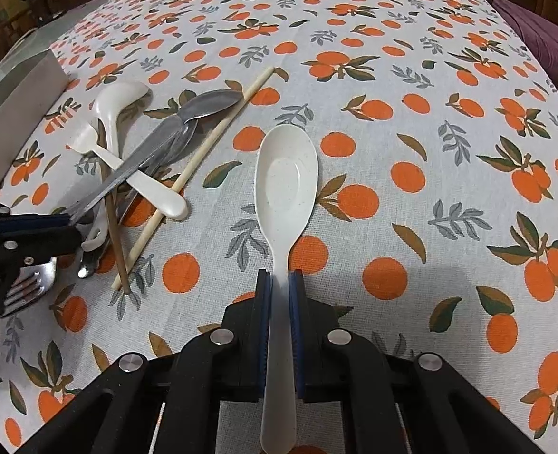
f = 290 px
In the depth comparison of pixel column 28, row 211 and pixel column 103, row 30, the closer one is pixel column 28, row 211.
As for pixel column 105, row 273 and pixel column 276, row 113, the farther away is pixel column 276, row 113.
Pixel column 316, row 125 is at a depth of eighteen centimetres.
Looking through the camera, pixel column 481, row 199 is about fourteen centimetres away.
A string stretched from pixel column 276, row 113 to pixel column 481, row 199 would measure fourteen centimetres.
